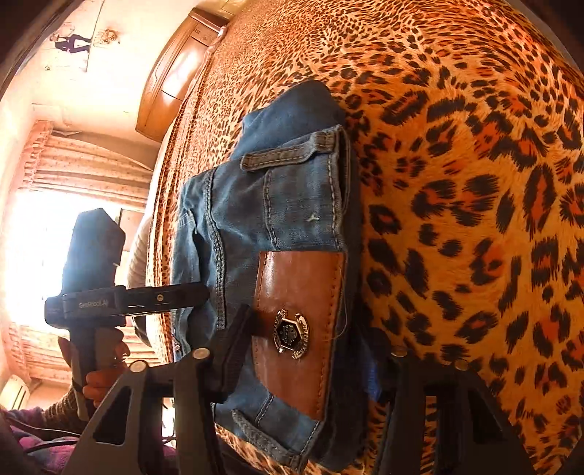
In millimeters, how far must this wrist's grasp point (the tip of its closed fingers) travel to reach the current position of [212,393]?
78

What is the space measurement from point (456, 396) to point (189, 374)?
0.276 feet

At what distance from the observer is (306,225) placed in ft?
0.327

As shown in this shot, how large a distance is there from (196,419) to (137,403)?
0.021 metres

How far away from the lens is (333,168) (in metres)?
0.093

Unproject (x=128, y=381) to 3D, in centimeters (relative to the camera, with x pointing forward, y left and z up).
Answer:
(5.0, 5.6, -4.4)

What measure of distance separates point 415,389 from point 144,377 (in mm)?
85

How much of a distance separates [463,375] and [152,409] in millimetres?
101

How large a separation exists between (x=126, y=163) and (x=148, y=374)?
9.632ft

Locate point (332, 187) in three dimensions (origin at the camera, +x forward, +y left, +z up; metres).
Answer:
(0.092, -0.015, 0.026)

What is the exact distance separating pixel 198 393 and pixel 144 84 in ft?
8.087

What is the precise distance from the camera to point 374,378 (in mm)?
62

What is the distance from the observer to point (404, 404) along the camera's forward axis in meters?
0.046

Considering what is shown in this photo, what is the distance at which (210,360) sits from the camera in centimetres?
7.0

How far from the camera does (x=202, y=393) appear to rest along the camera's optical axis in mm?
52

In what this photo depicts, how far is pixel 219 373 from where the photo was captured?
6.5 centimetres

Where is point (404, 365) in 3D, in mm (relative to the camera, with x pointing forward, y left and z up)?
(62, -36, -38)

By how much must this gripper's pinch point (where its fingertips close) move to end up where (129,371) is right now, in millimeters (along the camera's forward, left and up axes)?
(-75, 60, -7)

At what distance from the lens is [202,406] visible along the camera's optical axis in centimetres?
4.8

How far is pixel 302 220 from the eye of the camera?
10.1 centimetres
